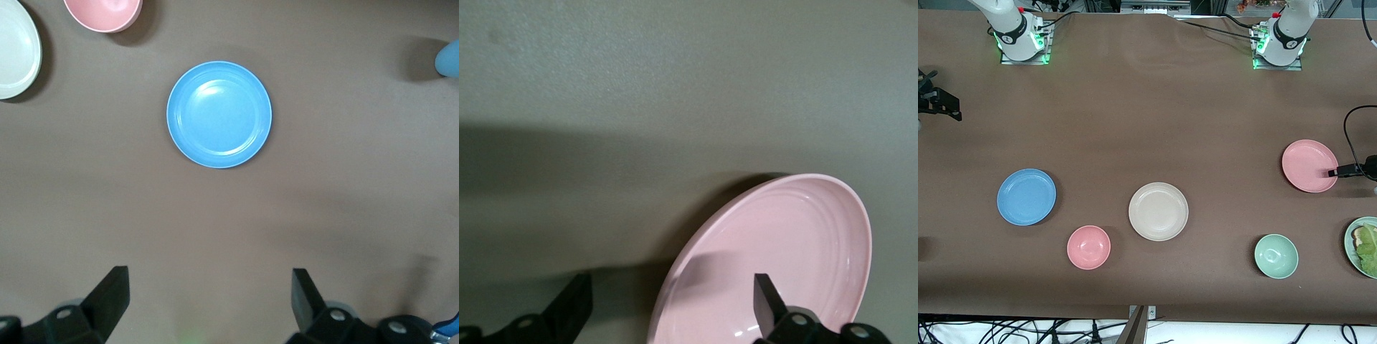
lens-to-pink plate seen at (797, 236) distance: 8.5 inches
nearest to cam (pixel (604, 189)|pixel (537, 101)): Pixel (537, 101)
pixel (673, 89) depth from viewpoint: 5.8 inches
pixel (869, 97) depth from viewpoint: 8.9 inches
